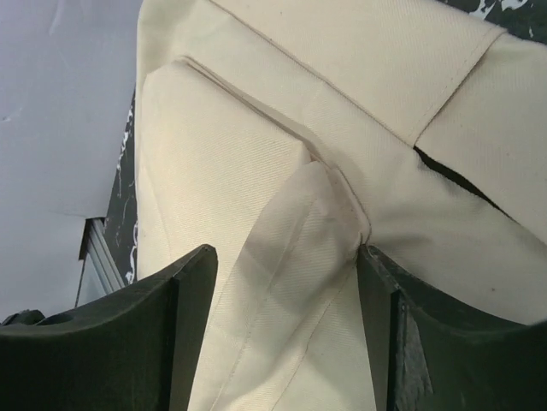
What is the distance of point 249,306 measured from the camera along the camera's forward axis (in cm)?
17.8

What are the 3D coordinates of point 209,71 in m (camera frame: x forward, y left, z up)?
(0.244, 0.040, 0.086)

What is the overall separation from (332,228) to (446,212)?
0.052 m

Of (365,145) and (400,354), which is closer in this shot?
(400,354)

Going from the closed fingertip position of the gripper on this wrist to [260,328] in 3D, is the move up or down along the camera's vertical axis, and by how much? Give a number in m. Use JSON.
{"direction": "down", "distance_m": 0.040}

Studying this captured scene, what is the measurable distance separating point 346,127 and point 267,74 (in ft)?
0.204

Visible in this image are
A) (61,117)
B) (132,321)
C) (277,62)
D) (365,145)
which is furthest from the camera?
(61,117)

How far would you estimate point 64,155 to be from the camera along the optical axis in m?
0.563

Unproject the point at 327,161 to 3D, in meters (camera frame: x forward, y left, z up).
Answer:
(0.191, -0.029, 0.023)

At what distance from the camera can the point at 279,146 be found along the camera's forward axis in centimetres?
19.5

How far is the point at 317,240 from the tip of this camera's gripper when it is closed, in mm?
22

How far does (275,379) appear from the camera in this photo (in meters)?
0.196

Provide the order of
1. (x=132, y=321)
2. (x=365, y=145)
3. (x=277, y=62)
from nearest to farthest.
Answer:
(x=132, y=321) → (x=365, y=145) → (x=277, y=62)

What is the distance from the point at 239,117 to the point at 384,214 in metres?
0.098

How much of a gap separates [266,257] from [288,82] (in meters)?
0.101

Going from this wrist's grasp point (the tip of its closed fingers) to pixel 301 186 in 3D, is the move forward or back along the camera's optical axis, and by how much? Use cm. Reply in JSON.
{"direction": "forward", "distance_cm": 2.2}

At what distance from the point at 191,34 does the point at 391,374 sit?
0.242 metres

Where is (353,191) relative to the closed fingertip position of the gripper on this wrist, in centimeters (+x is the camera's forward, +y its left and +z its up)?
(3.4, -3.5, 2.6)

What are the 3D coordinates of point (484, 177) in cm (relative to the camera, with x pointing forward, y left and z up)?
(15.4, -9.2, 1.2)

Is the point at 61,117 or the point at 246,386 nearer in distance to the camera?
the point at 246,386

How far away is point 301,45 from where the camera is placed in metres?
0.205

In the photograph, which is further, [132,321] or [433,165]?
[433,165]

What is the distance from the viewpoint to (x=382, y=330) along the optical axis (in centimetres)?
10.2

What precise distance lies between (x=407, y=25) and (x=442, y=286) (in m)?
0.122

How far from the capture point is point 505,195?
0.149 metres

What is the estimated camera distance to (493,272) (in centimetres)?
15.1

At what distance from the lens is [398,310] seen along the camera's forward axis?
8.6 cm
